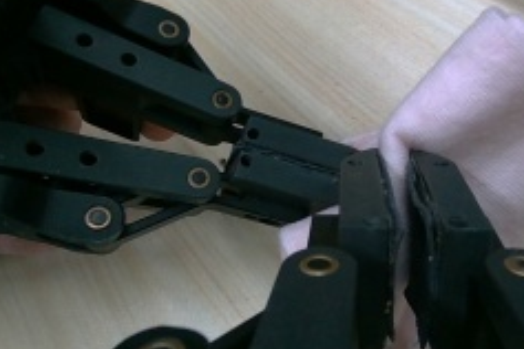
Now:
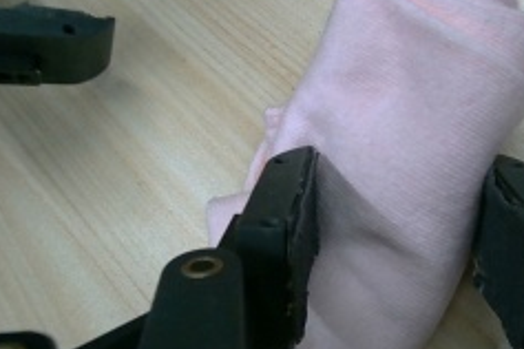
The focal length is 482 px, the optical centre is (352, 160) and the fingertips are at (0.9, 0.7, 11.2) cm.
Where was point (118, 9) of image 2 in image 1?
[206, 49]
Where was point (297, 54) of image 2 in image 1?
[357, 91]
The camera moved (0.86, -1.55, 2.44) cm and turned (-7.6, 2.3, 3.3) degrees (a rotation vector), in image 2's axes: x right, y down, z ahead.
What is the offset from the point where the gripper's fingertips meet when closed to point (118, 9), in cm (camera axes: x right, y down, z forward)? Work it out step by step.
Same point in image 1: (206, 49)
Lens distortion: small
With the camera's turn undone = (206, 49) rotated by (7.6, -2.3, -3.3) degrees = (170, -13)
Disparity in x = 170 - 118 = 52 px
Pixels from centre = 170 - 352 = -182 px
Depth = (focal length * move right - pixels from centre * move ahead) / disparity = (482 * 0.86 - (-182) * 2.44) / 52 = (414.52 - (-444.08)) / 52 = 858.6 / 52 = 16.5 cm
Right of the camera = (x - centre x) * depth / focal length = (118 - 352) * 16.5 / 482 = -8.0 cm
Down from the camera = (y - centre y) * depth / focal length = (9 - 160) * 16.5 / 482 = -5.2 cm
From the fingertips = (right, down, depth) - fingertips = (-8.0, -5.2, 16.5) - (0.9, 0.7, 11.2) = (-8.9, -5.9, 5.3) cm
Would closing now pinch that exact spot? no
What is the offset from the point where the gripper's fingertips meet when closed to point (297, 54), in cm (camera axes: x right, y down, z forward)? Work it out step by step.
Same point in image 1: (357, 91)
Lens distortion: small
With the camera's turn undone = (357, 91) rotated by (7.6, -2.3, -3.3) degrees = (332, 24)
Disparity in x = 332 - 297 = 35 px
Pixels from centre = 332 - 352 = -20 px
Depth = (focal length * move right - pixels from centre * move ahead) / disparity = (482 * 0.86 - (-20) * 2.44) / 35 = (414.52 - (-48.8)) / 35 = 463.32 / 35 = 13.2 cm
Right of the camera = (x - centre x) * depth / focal length = (297 - 352) * 13.2 / 482 = -1.5 cm
Down from the camera = (y - centre y) * depth / focal length = (54 - 160) * 13.2 / 482 = -2.9 cm
From the fingertips = (right, down, depth) - fingertips = (-1.5, -2.9, 13.2) - (0.9, 0.7, 11.2) = (-2.4, -3.6, 2.0) cm
Would closing now pinch that exact spot? no
